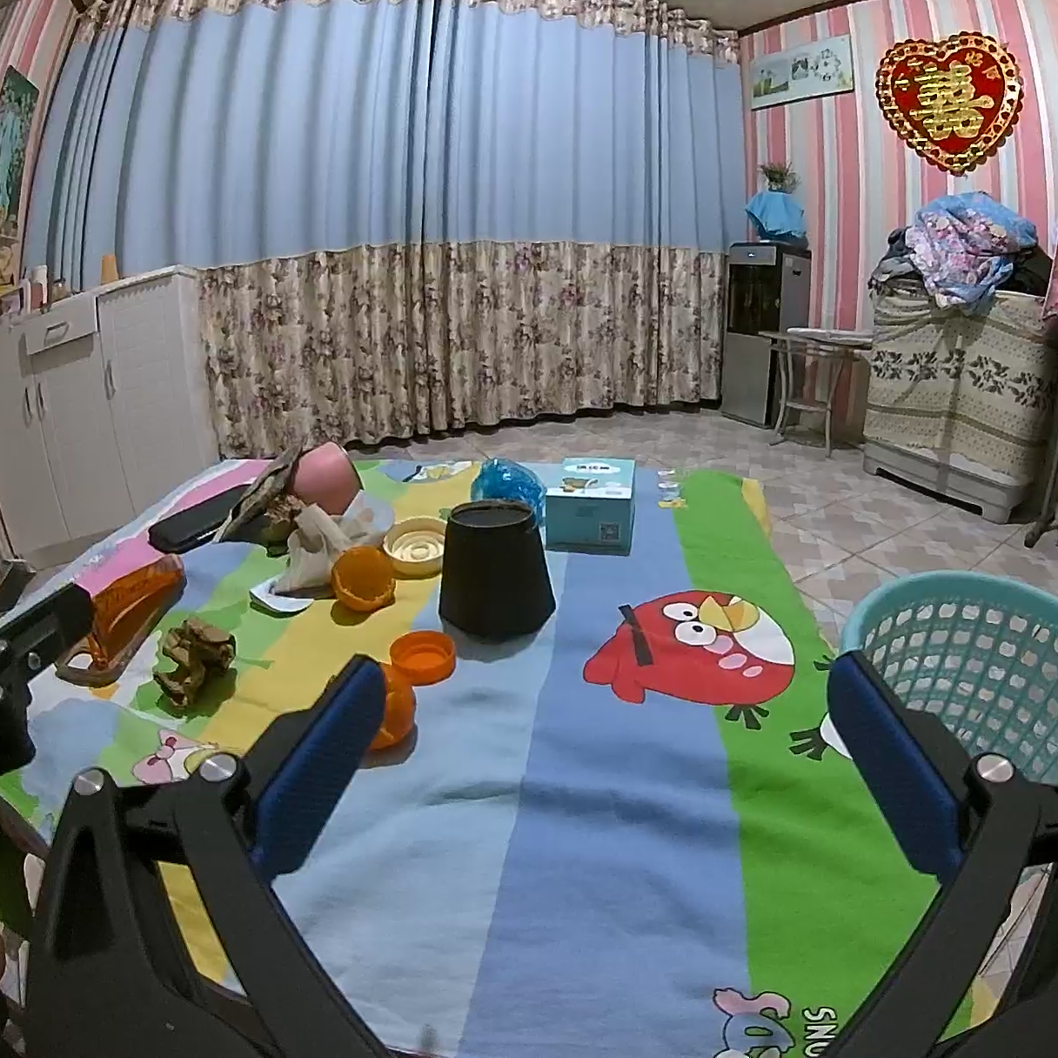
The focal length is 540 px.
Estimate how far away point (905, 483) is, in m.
2.052
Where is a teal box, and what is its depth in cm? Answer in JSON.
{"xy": [588, 493], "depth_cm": 43.9}
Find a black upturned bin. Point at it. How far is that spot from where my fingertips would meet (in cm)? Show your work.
Where the fingertips would meet: at (608, 646), depth ≈ 12.9 cm
Black upturned bin: at (495, 572), depth ≈ 31.6 cm
Forward = object depth − fingertip depth = 31.6 − 12.9 = 18.7 cm
Right of the fingertips ≈ -6.6 cm
Down from the fingertips ≈ 0.8 cm
Total distance = √(forward² + right² + down²) = √(18.7² + (-6.6)² + 0.8²) = 19.8 cm
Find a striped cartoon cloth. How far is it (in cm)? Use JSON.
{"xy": [602, 841], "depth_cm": 18.6}
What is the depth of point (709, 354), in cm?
310.8
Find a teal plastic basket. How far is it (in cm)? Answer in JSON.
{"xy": [1007, 685], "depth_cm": 33.7}
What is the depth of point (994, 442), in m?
1.605
